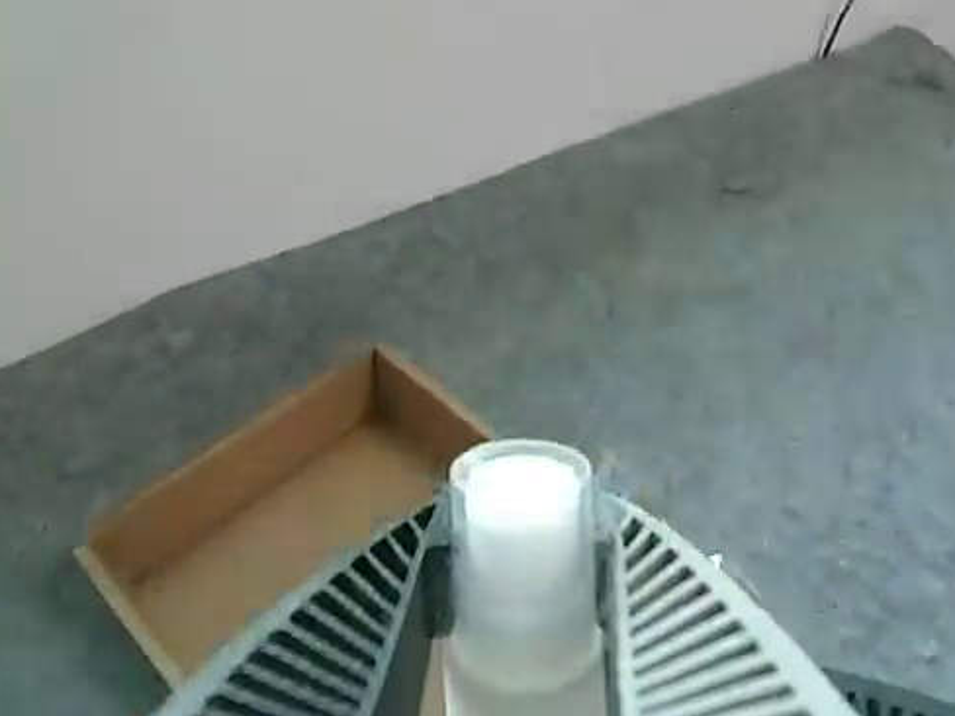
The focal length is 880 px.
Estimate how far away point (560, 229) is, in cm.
53.0
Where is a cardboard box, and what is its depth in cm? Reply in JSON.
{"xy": [349, 452], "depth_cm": 41.5}
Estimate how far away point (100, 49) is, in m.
0.392
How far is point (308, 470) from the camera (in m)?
0.409
